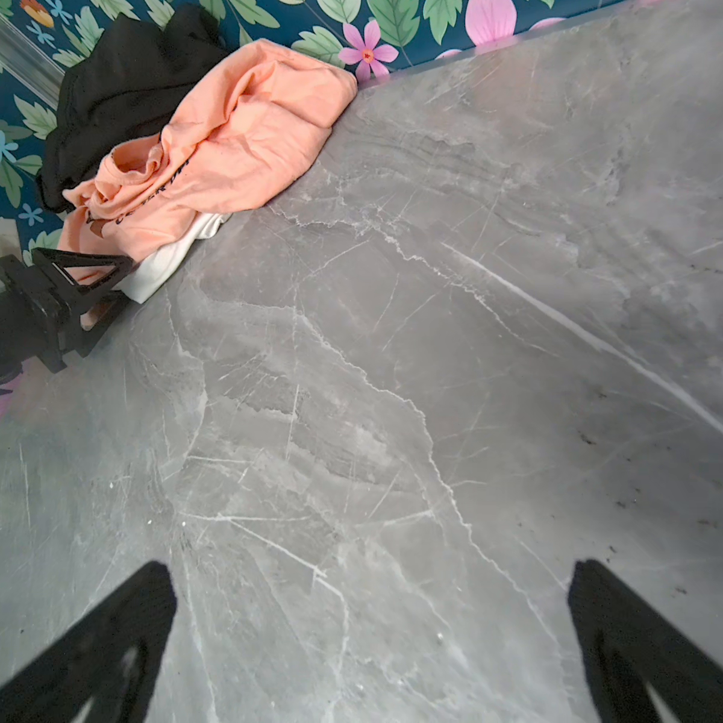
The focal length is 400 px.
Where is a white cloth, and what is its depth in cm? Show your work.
Pixel: (155, 269)
Endpoints: (127, 296), (216, 214)
Apparent size = sqrt((216 - 127)^2 + (296 - 214)^2) = 121 px
Physical size ≈ 13.2 cm
Depth = focal length * physical size / apparent size = 400 * 13.2 / 121 = 43.6 cm
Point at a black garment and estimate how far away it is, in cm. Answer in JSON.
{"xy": [123, 91], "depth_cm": 38.9}
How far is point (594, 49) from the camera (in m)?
0.280
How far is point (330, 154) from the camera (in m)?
0.384
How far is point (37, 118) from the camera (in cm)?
57.0
